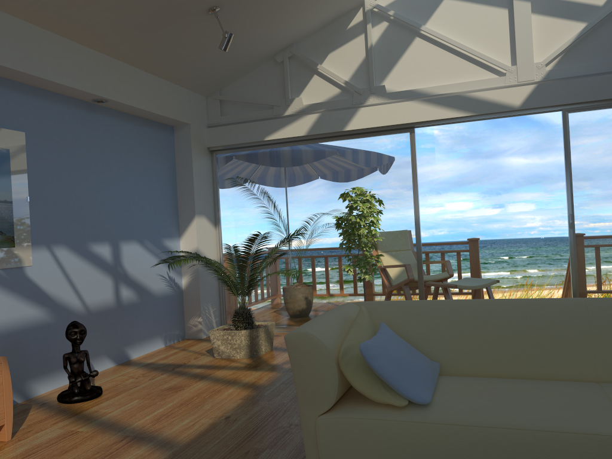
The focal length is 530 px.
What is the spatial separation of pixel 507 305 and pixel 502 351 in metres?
0.24

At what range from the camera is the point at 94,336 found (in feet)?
14.0

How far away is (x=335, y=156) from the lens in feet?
17.5

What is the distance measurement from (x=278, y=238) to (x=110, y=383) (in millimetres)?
2267

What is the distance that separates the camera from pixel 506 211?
35.9 feet

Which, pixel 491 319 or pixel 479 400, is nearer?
pixel 479 400

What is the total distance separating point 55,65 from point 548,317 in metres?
3.55

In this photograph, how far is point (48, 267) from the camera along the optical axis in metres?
3.86

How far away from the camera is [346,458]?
2030 millimetres

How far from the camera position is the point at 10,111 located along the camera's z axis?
11.9 feet

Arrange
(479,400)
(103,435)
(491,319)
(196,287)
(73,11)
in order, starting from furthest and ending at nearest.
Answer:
1. (196,287)
2. (73,11)
3. (103,435)
4. (491,319)
5. (479,400)

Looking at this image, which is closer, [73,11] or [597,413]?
[597,413]

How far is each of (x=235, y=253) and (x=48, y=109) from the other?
199 cm

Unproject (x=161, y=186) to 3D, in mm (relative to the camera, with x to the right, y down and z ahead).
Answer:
(-1424, -428, 5231)

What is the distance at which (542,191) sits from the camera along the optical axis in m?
10.7

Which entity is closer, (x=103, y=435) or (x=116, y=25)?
(x=103, y=435)

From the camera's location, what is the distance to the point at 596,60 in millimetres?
4524

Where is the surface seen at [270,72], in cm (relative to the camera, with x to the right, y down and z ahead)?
(-37, -164, 554)

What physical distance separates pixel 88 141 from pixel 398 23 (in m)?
3.04

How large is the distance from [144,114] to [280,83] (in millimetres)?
1442

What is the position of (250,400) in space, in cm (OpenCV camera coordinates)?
(-35, 108, 335)

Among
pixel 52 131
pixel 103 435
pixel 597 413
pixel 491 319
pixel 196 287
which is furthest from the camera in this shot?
pixel 196 287

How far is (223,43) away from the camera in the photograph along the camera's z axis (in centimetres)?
429
